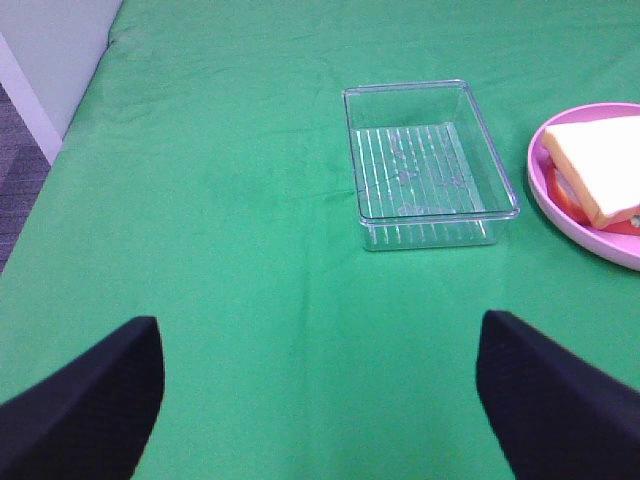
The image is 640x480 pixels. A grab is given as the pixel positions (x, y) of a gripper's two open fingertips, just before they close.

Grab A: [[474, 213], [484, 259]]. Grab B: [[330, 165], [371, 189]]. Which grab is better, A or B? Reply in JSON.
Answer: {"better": "A", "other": "off_balance"}

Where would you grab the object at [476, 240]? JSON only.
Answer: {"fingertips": [[454, 153], [499, 147]]}

